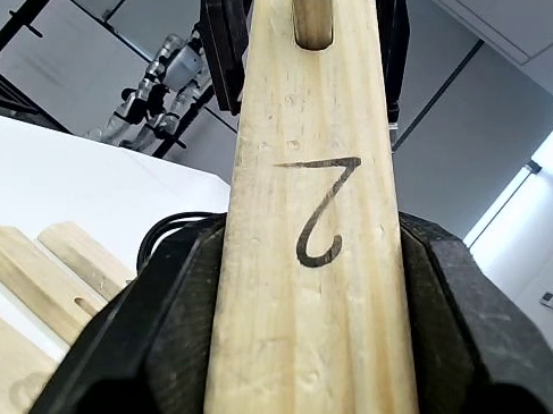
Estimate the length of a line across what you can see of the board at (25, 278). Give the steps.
Physical size ≈ 4.1 cm
Edge pixels: (13, 293), (46, 255)
Size in pixels = √((46 - 13)² + (293 - 255)²) = 50 px
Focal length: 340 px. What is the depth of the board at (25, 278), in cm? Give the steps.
Depth = focal length · physical size / size in pixels = 340 · 4.1 / 50 = 27.9 cm
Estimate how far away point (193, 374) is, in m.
0.063
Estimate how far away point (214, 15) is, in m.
0.121
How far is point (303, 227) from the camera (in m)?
0.078
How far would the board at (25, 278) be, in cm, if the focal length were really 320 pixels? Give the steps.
Depth = focal length · physical size / size in pixels = 320 · 4.1 / 50 = 26.2 cm
